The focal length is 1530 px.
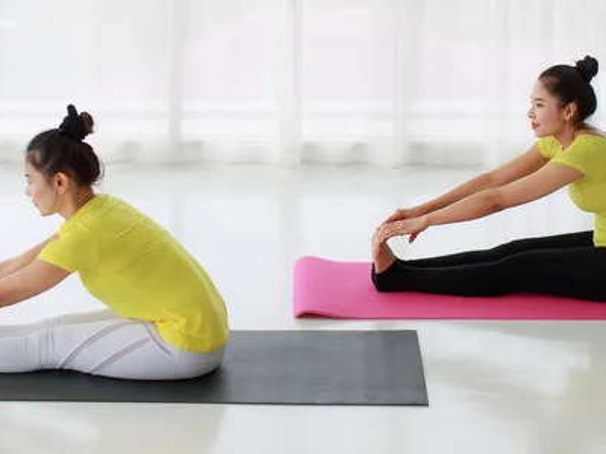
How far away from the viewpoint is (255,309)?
4.19m

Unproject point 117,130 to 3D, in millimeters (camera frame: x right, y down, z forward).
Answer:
(-768, -398, 6335)

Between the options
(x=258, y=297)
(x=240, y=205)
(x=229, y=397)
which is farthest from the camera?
(x=240, y=205)

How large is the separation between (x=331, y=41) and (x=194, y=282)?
2.88 metres

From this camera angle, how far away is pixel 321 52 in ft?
20.5

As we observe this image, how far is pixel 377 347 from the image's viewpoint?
3822mm

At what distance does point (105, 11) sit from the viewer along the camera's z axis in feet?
20.3

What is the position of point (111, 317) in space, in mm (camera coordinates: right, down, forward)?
(-458, 215, 3656)

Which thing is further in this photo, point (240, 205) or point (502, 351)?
point (240, 205)

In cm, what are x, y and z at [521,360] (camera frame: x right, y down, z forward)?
(53, 33, 374)

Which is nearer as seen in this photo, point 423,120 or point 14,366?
point 14,366

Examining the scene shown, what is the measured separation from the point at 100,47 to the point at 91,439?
3.31 m

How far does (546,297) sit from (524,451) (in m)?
1.19

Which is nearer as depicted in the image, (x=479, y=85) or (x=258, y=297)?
(x=258, y=297)

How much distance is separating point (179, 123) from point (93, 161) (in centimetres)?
287

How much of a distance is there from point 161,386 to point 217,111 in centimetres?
297

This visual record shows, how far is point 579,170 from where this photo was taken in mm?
4098

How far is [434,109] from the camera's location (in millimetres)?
6296

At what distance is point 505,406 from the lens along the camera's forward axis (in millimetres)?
3399

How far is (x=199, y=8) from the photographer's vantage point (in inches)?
244

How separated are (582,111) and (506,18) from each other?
6.85 ft

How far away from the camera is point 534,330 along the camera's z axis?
399 centimetres

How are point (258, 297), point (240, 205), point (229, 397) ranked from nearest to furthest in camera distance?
point (229, 397) < point (258, 297) < point (240, 205)
